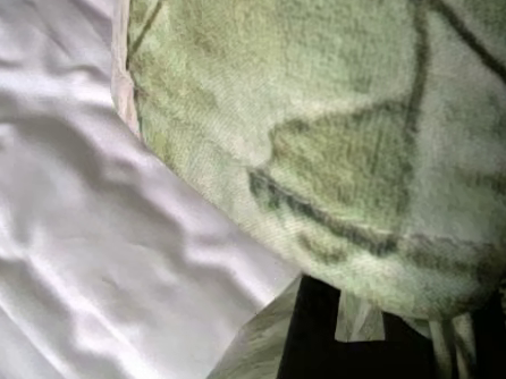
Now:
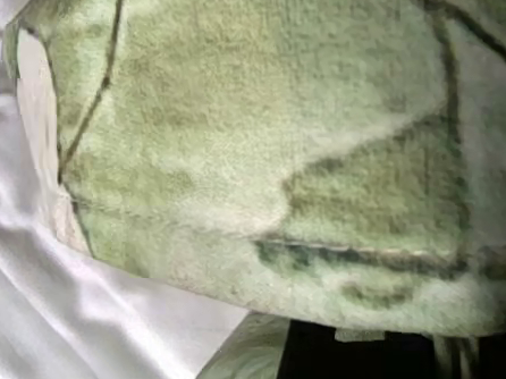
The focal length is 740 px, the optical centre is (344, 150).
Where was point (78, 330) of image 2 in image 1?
[73, 362]
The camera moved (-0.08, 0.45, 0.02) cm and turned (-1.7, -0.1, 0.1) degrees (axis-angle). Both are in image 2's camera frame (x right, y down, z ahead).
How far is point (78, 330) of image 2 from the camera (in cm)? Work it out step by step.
Same point in image 1: (73, 362)
Lens distortion: small
With the camera's turn undone = (73, 362) rotated by (1.7, 0.1, -0.1) degrees = (77, 339)
Disparity in y = 339 − 330 = 9 px, too small to triangulate
Depth by eye ≈ 33.1 cm
